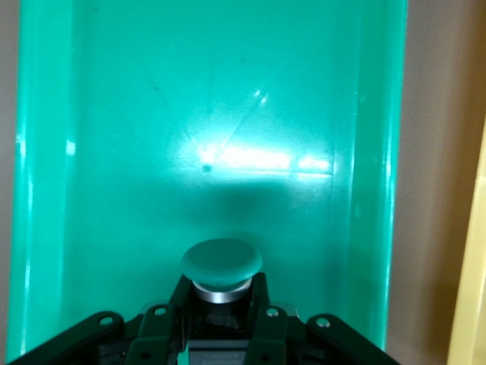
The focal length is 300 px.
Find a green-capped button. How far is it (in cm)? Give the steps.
Location: (220, 262)
Edges: (181, 263), (261, 263)
Apparent span = 261 - 181 = 80 px
Actual span ≈ 4.0 cm
Depth = focal length × actual span / apparent span = 300 × 4.0 / 80 = 15.0 cm
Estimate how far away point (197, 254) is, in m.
0.153
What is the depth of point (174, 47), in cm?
21.3
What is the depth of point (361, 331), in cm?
20.1
